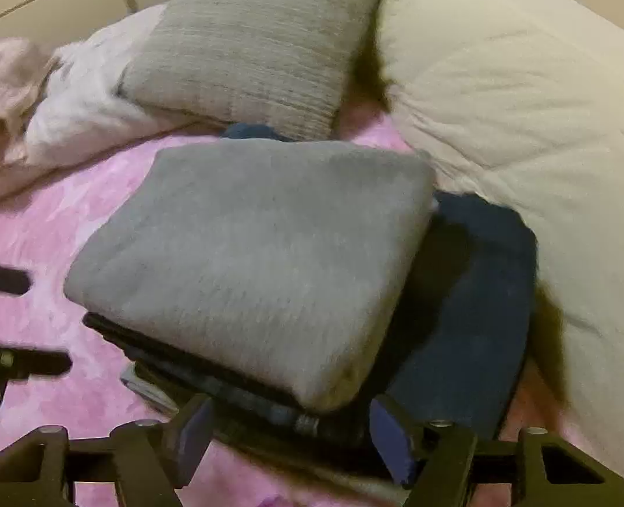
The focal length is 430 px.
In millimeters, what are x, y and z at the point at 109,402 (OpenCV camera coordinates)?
(-228, 164, 433)

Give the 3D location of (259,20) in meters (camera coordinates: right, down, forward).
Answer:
(-0.080, -0.389, 0.645)

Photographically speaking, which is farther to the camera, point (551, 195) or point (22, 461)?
point (551, 195)

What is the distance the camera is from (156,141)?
2.541 ft

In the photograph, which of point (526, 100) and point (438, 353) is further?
point (526, 100)

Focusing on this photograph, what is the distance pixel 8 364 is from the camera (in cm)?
18.0

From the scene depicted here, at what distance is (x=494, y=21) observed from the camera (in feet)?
1.47

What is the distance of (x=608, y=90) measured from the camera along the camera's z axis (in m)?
0.32

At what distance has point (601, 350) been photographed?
30.1cm

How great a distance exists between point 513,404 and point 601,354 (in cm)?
9.9

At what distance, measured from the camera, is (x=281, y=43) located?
63.7cm

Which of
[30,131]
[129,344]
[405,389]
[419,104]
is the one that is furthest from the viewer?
[30,131]

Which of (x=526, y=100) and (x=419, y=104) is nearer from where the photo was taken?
(x=526, y=100)

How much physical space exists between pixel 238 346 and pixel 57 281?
48.6 centimetres

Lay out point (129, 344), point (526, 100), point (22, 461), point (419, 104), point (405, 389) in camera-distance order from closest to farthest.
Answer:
point (22, 461), point (405, 389), point (129, 344), point (526, 100), point (419, 104)

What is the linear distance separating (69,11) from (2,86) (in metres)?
1.42

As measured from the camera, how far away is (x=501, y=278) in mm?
273

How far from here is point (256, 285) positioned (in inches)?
9.83

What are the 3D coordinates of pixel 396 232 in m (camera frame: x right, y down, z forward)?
(0.051, -0.013, 0.260)

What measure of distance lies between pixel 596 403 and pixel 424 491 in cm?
34.0

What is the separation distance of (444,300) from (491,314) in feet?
0.10

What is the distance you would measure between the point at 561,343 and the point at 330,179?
25.4 centimetres

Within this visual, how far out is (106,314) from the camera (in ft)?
0.94
